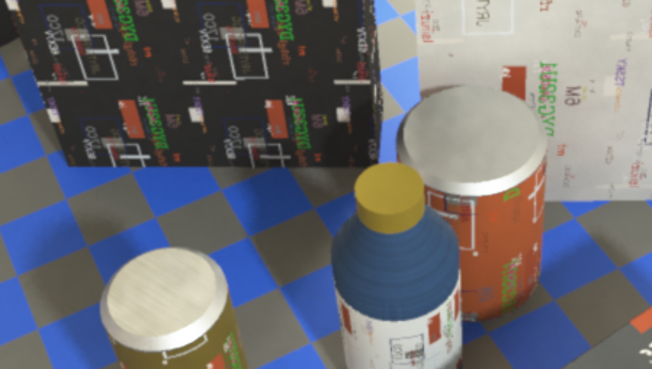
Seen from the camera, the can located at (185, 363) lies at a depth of 49 centimeters.
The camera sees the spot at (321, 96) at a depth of 67 centimeters.
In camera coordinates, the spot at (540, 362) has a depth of 61 centimeters.
